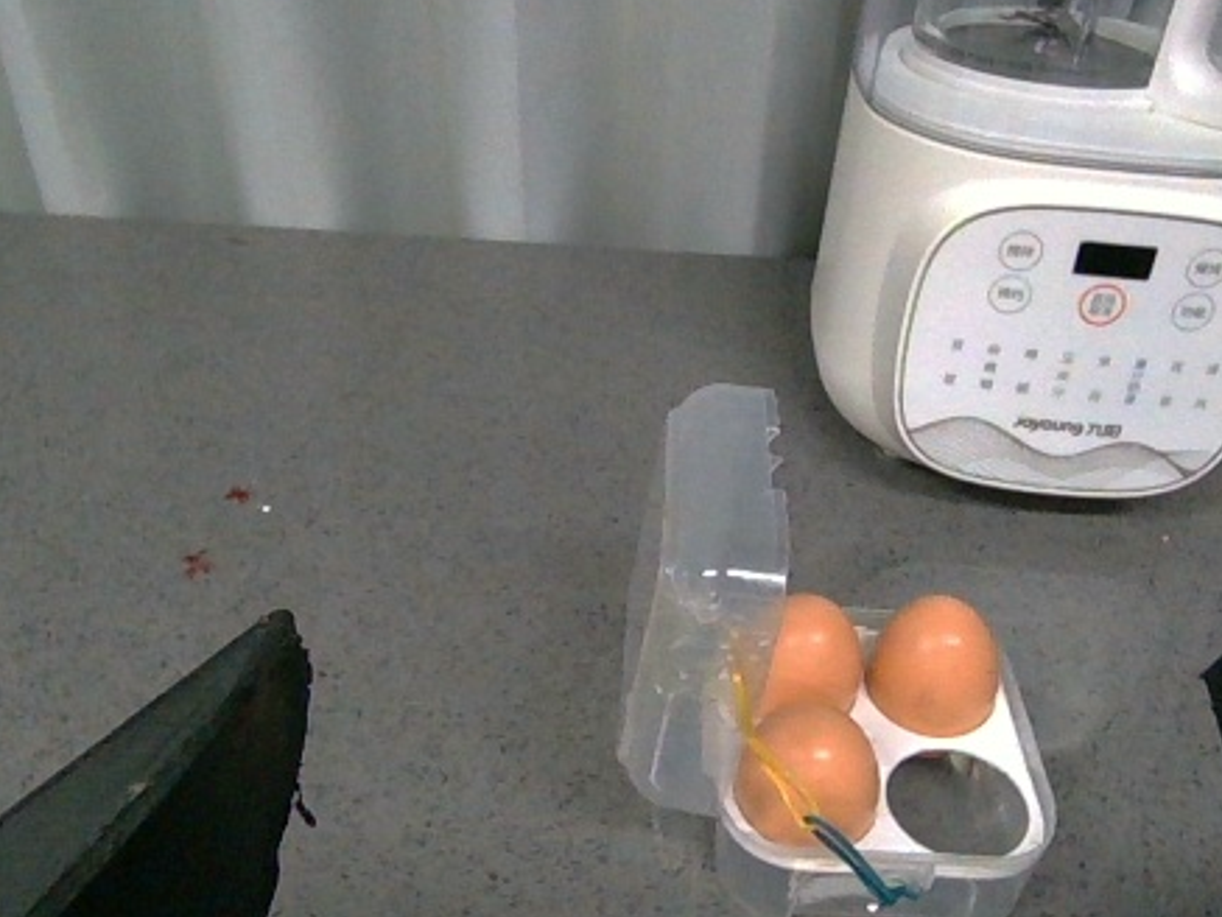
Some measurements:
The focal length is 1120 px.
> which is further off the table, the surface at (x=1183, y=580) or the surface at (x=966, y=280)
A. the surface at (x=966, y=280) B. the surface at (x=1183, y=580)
A. the surface at (x=966, y=280)
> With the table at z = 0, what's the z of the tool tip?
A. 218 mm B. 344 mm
A. 218 mm
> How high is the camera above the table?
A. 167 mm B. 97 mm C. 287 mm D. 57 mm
C. 287 mm
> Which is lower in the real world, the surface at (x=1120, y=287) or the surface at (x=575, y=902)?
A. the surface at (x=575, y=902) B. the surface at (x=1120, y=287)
A. the surface at (x=575, y=902)
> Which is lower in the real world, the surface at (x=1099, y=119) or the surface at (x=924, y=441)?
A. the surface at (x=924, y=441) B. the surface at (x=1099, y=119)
A. the surface at (x=924, y=441)
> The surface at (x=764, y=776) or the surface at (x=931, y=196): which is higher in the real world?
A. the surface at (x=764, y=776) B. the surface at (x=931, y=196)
B. the surface at (x=931, y=196)
